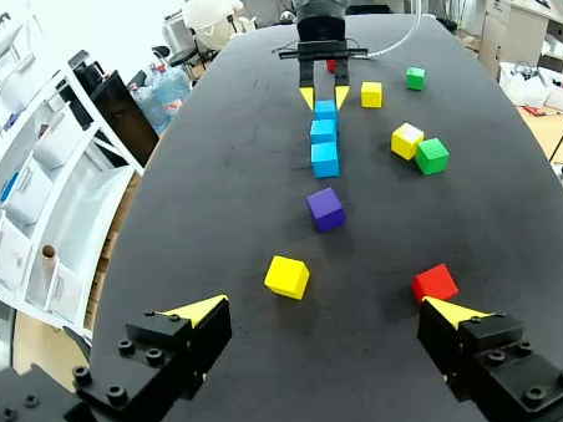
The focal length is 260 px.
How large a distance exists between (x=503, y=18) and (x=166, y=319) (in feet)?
7.33

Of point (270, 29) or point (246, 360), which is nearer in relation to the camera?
point (246, 360)

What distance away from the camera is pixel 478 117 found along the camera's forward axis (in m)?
0.31

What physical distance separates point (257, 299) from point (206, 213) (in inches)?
5.52

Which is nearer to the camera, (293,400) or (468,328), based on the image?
(468,328)

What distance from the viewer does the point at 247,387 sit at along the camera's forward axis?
0.691 ft

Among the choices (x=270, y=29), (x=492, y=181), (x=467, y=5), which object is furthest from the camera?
(x=467, y=5)

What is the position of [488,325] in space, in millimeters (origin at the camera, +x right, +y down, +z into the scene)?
(62, 37, 57)

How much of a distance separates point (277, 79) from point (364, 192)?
13.34 inches

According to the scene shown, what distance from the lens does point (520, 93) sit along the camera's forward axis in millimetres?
1132

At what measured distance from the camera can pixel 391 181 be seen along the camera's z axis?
291 millimetres

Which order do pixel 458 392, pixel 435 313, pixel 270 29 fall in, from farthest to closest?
1. pixel 270 29
2. pixel 435 313
3. pixel 458 392

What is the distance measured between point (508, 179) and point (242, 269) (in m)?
0.35

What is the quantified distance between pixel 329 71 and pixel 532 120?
1.77 meters

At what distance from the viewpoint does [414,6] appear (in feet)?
6.00

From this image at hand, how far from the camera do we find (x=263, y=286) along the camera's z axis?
26.5 centimetres

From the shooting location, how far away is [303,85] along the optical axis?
0.36 m

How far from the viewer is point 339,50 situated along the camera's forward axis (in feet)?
1.08

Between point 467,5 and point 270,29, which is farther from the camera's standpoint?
point 467,5

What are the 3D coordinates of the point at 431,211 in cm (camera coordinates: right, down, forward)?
(16.5, 0.1, 25.7)

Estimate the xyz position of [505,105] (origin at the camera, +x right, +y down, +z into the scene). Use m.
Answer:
(0.385, -0.190, 0.308)

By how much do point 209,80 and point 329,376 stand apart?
646mm

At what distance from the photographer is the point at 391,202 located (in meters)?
0.28
